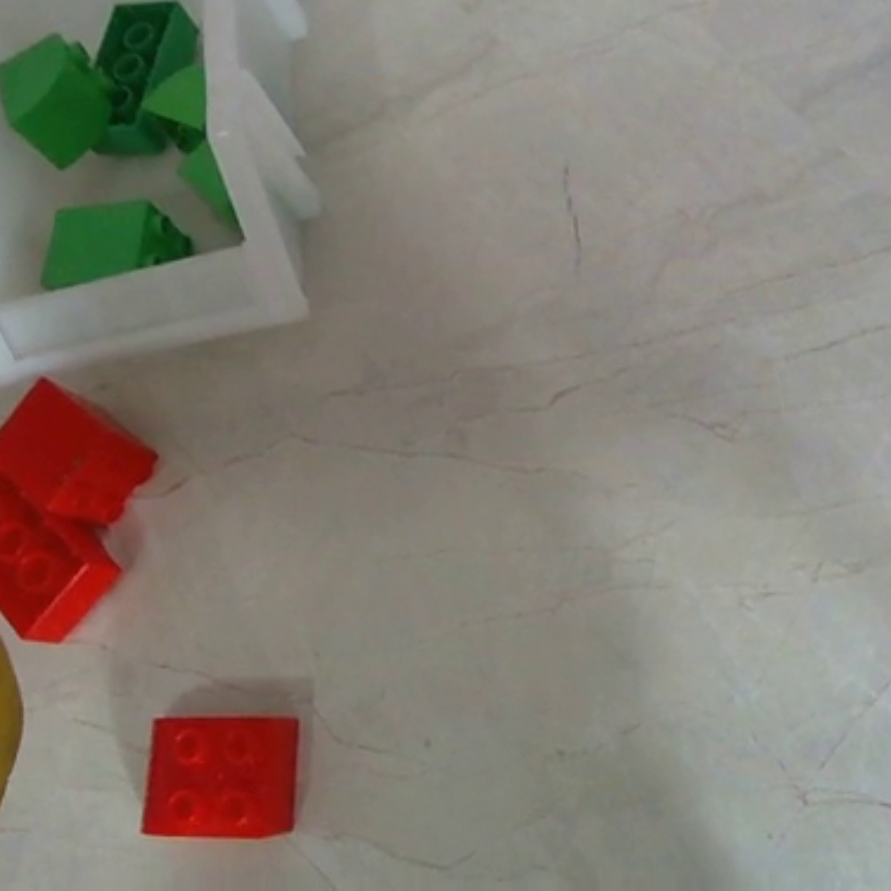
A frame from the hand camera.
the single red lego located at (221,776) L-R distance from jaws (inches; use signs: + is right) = -3
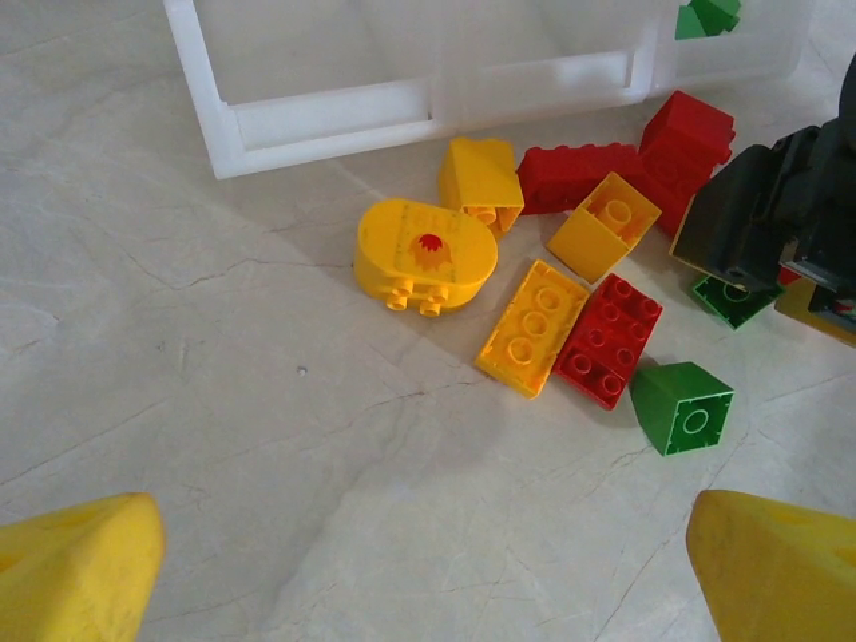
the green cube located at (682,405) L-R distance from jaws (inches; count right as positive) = 5
